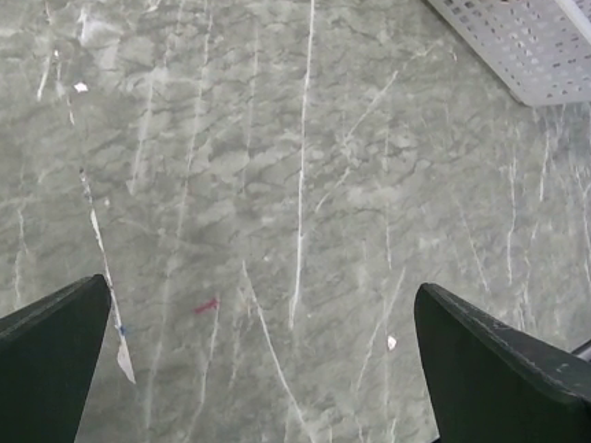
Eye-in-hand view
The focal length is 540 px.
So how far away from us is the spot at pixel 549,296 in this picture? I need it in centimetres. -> 47.9
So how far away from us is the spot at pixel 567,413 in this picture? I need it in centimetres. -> 7.0
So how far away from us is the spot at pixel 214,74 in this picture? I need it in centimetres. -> 32.2
